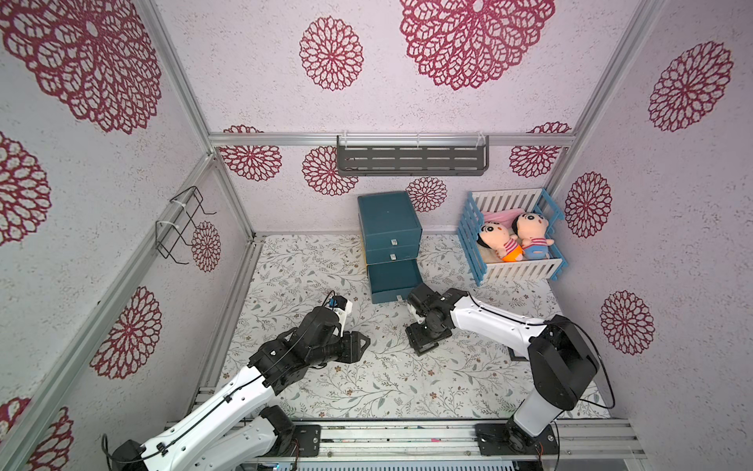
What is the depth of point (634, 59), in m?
0.763
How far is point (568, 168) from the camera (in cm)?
101.7
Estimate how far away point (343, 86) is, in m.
0.847
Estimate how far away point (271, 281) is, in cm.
108.8
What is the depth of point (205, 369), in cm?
92.9
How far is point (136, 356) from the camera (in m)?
0.691
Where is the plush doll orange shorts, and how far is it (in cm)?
(508, 246), 104.3 cm
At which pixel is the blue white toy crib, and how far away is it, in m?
(505, 235), 1.045 m
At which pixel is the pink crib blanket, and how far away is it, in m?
(507, 216), 1.148 m
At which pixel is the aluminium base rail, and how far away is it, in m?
(603, 439), 0.773 m
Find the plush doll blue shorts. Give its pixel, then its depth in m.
(530, 228), 1.042 m
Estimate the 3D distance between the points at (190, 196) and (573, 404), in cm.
100.7
